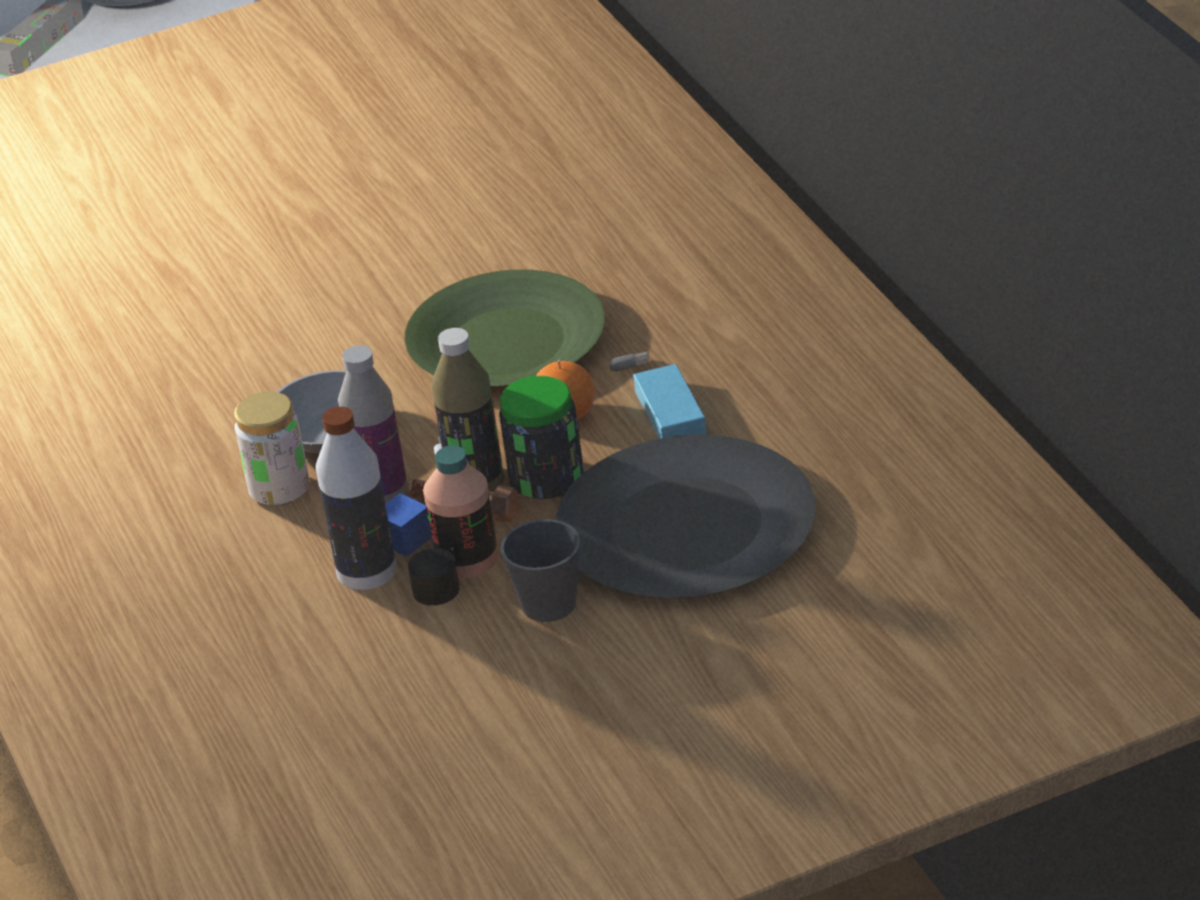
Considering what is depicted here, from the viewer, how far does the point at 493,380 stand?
3576mm

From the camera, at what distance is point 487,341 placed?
3650 millimetres

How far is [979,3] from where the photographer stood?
3248mm

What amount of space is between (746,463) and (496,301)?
430 mm

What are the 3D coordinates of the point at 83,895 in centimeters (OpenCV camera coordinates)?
(-46.7, 40.3, 302.5)

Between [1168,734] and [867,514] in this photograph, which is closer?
[1168,734]

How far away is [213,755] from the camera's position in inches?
124.36

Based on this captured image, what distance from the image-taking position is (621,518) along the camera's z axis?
3.376m

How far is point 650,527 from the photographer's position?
3359mm

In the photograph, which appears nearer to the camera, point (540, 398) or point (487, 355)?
point (540, 398)

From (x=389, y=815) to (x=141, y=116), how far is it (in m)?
1.344

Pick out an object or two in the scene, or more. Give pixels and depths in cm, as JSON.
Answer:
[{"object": "plate", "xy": [687, 515], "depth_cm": 336.9}, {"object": "cube", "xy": [407, 524], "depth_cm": 335.2}]

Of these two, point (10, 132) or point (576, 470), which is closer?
point (576, 470)

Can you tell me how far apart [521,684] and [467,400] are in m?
0.326

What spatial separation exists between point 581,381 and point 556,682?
41.9 cm

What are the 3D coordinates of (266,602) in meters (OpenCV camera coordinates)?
(-0.333, 0.152, 3.334)

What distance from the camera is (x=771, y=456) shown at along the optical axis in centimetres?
341.3

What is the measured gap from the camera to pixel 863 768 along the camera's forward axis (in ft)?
10.010
